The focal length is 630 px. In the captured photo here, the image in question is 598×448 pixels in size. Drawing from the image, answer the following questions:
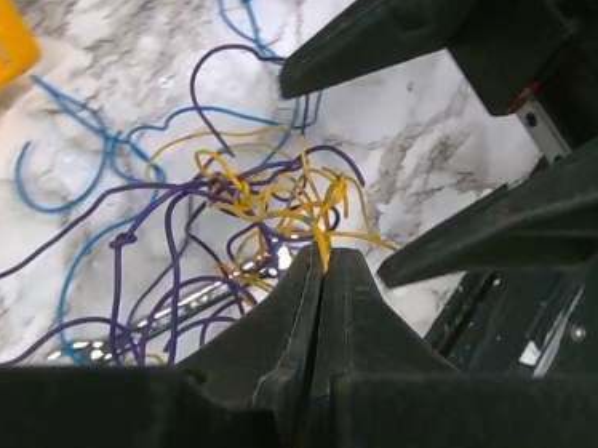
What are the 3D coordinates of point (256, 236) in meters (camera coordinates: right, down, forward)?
(-0.023, 0.006, 0.357)

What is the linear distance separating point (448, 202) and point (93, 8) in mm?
239

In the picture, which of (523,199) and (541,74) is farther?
(541,74)

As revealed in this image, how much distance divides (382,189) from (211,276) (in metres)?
0.118

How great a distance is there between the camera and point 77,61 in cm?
33.1

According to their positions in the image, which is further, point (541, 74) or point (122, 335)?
point (122, 335)

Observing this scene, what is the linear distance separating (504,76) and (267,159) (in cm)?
16.6

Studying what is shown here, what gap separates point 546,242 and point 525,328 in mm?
228

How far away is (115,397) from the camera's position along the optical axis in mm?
34

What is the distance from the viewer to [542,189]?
172 millimetres

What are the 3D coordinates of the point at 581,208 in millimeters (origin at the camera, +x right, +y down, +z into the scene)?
(87, -5, 186)

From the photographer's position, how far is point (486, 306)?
407mm

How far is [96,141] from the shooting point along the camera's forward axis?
0.331m

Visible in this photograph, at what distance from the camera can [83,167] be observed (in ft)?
1.077

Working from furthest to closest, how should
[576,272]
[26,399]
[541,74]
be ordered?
[576,272] → [541,74] → [26,399]

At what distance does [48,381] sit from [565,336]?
1.451 feet

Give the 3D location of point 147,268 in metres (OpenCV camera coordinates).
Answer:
(-0.078, 0.022, 0.335)

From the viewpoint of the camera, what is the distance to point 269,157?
0.363m

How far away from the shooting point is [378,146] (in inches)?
15.30

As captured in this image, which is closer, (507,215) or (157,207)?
(507,215)

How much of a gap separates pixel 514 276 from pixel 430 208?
7.9cm

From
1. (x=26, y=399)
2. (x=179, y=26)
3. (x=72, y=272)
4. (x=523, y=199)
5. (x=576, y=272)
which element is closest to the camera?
(x=26, y=399)

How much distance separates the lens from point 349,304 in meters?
0.105
